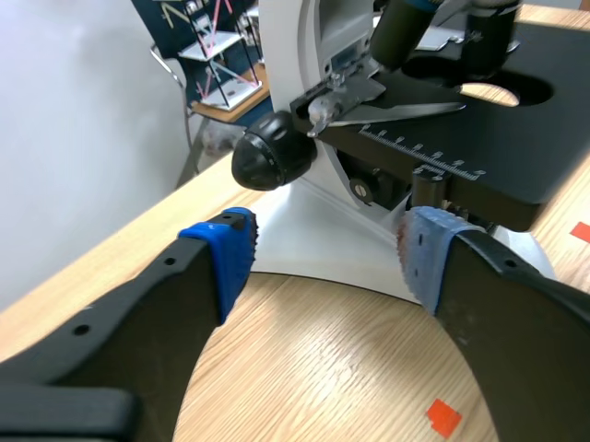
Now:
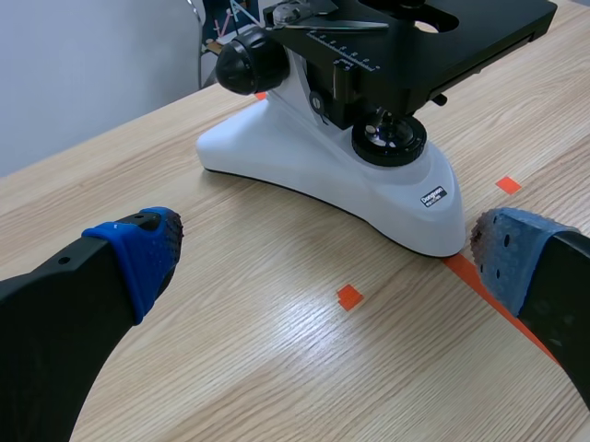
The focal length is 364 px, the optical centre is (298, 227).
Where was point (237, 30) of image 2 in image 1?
[221, 89]
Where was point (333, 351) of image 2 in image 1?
out of view
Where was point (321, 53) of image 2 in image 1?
[385, 155]
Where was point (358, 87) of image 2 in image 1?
[448, 196]
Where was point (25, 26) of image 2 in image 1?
[9, 125]
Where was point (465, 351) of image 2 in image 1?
out of view
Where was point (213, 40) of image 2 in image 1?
[198, 101]
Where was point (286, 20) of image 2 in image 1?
[328, 118]
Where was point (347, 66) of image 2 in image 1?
[435, 176]
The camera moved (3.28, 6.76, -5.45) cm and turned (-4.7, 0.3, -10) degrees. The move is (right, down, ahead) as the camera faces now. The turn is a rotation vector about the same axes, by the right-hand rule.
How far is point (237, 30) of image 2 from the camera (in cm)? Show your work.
Same point in image 1: (221, 89)
Lens distortion: small
Without the rotation = (221, 89) rotated by (4.7, -0.3, 10) degrees = (245, 42)
Disparity in y = 42 - 30 = 12 px
Pixels from centre = 42 - 227 = -185 px
Depth = (focal length * move down - pixels from centre * move ahead) / disparity = (364 * 6.76 - (-185) * (-5.45)) / 12 = (2460.64 - 1008.25) / 12 = 1452.39 / 12 = 121.0 cm
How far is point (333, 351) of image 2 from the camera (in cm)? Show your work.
Same point in image 1: out of view, so can't triangulate
Estimated depth ~ 29.1 cm
